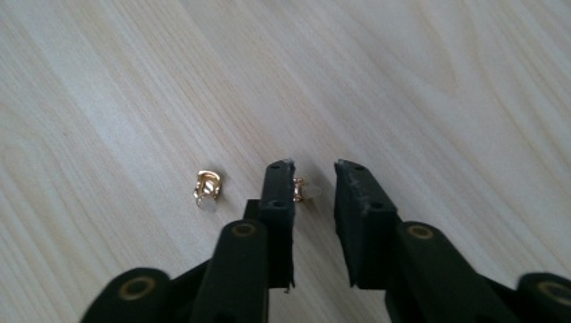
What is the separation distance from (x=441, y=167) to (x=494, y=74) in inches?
1.83

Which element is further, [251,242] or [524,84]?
[524,84]

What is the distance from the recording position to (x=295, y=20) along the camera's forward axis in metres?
0.126

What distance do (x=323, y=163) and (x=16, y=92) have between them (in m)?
0.134

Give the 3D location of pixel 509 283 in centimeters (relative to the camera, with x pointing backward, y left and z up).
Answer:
(-11.9, -9.2, -5.0)

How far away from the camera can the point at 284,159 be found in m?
0.119

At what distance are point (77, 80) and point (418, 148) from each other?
0.147 m

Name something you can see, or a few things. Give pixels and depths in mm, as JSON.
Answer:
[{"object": "wooden table", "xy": [437, 81], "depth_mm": 124}]

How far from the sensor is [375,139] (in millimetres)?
123

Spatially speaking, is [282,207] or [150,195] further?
[150,195]

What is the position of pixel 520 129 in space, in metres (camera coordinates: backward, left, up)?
(-0.123, -0.100, 0.013)

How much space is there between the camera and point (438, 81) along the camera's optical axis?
0.407 ft

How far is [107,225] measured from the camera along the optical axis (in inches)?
4.74

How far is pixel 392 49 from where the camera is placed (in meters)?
0.125

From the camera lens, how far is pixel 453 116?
0.404 ft

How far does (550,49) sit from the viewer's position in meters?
0.124

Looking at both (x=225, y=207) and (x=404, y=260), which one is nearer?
(x=404, y=260)
